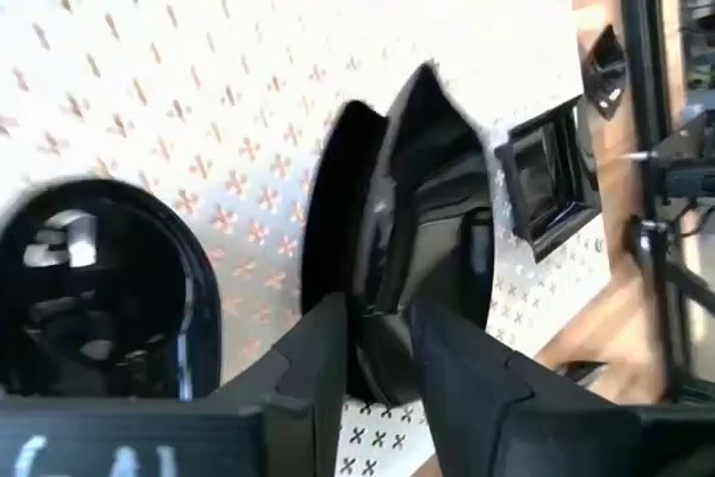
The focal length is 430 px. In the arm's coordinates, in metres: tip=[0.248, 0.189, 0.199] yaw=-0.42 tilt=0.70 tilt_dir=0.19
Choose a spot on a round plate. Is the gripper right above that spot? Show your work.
Round plate: at (88, 292)
Where the gripper would land: (300, 300)
Gap right in the image ≈ -0.063 m
Gap up in the image ≈ 0.007 m
Image right, in the arm's axes = (cos(yaw), sin(yaw)) = (cos(-0.42), sin(-0.42)) = (0.913, -0.408)
Image up, in the arm's axes = (-sin(yaw), cos(yaw)) = (0.408, 0.913)
Move = gap right × image right + gap up × image up = -0.063 × (0.913, -0.408) + 0.007 × (0.408, 0.913) = (-0.055, 0.032) m
Target = tip + move = (0.248, 0.189) + (-0.055, 0.032) = (0.193, 0.221) m
Length of the move = √((-0.055)² + 0.032²) = 0.064 m
Lined up (within 0.02 m)? 0.064 ≥ 0.02, so no
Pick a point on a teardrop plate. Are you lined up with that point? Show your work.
Teardrop plate: at (404, 245)
Where the gripper would land: (300, 300)
Gap right in the image ≈ 0.021 m
Gap up in the image ≈ 0.018 m
Image right, in the arm's axes = (cos(yaw), sin(yaw)) = (cos(-0.42), sin(-0.42)) = (0.913, -0.408)
Image up, in the arm's axes = (-sin(yaw), cos(yaw)) = (0.408, 0.913)
Move = gap right × image right + gap up × image up = 0.021 × (0.913, -0.408) + 0.018 × (0.408, 0.913) = (0.027, 0.008) m
Target = tip + move = (0.248, 0.189) + (0.027, 0.008) = (0.275, 0.197) m
Length of the move = √(0.027² + 0.008²) = 0.028 m
Lined up (within 0.02 m)? 0.028 ≥ 0.02, so no
